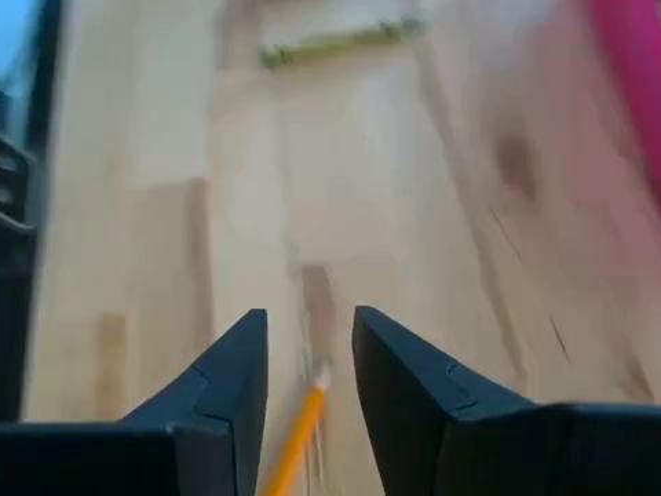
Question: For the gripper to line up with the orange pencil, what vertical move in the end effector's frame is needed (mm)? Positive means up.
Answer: -69

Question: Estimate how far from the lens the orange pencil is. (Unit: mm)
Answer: 185

